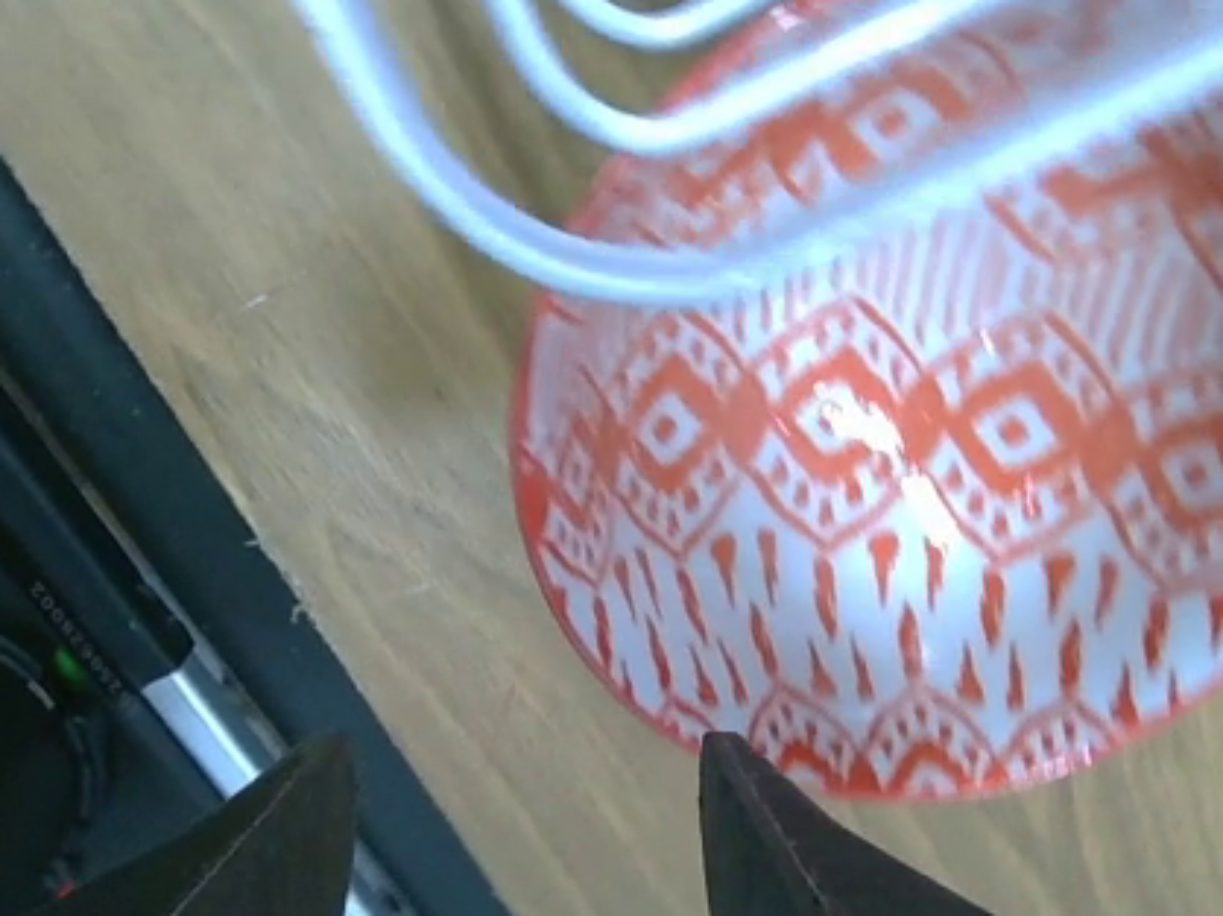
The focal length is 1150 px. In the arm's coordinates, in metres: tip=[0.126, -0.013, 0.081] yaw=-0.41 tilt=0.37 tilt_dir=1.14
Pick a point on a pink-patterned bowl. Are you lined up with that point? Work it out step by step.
Pink-patterned bowl: at (934, 513)
Going straight down, the gripper lands at: (532, 515)
Offset right in the image ≈ 0.069 m
Offset up in the image ≈ 0.007 m
Image right, in the arm's axes = (cos(yaw), sin(yaw)) = (cos(-0.41), sin(-0.41)) = (0.917, -0.399)
Image up, in the arm's axes = (-sin(yaw), cos(yaw)) = (0.399, 0.917)
Move = offset right · image right + offset up · image up = 0.069 · (0.917, -0.399) + 0.007 · (0.399, 0.917) = (0.066, -0.021) m
Goal = tip + move = (0.126, -0.013) + (0.066, -0.021) = (0.192, -0.034) m
Distance to move = √(0.066² + (-0.021)²) = 0.069 m
Lined up (within 0.02 m)? 0.069 ≥ 0.02, so no
